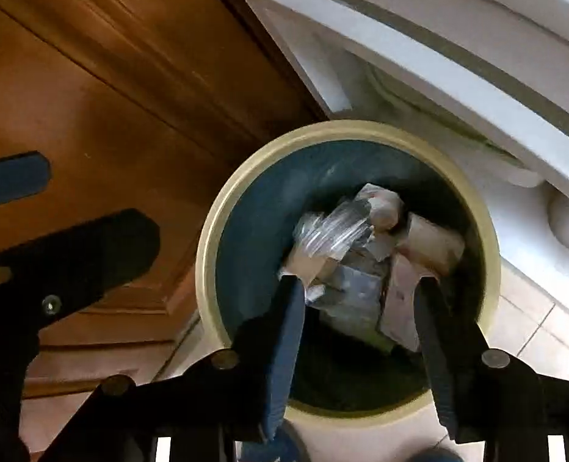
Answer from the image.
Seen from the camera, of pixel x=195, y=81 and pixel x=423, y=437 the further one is pixel x=423, y=437.
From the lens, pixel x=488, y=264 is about 24 centimeters away.
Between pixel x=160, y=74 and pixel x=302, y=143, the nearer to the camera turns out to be pixel x=160, y=74.
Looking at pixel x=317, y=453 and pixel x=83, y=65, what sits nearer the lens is pixel x=83, y=65.
